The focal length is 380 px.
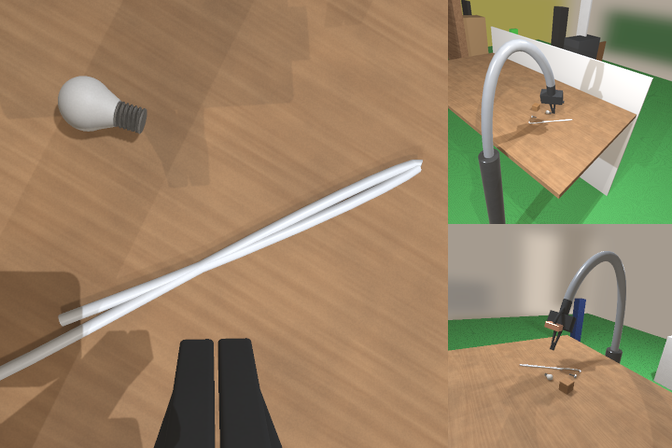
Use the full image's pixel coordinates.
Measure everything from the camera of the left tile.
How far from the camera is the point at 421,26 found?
0.207 metres

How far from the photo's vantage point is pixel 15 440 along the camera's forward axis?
0.160 metres

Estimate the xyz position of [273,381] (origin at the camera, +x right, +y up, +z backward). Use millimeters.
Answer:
(23, -73, -176)

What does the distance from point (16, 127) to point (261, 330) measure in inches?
5.87

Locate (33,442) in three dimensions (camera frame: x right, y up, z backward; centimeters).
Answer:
(-8.1, -9.3, -16.1)

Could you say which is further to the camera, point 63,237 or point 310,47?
point 310,47

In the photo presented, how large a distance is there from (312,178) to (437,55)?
0.100 meters

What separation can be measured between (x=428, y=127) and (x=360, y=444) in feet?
0.529

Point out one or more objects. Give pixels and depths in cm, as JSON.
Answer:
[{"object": "bulb", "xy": [97, 106], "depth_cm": 16.1}]

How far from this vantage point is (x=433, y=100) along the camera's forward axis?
0.203 meters

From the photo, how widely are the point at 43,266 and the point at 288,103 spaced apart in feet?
0.465

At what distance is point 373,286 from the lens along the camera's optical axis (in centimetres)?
18.7

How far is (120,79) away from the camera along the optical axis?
0.185m

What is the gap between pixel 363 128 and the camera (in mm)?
196

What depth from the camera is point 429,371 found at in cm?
18.5

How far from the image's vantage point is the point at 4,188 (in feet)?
0.565
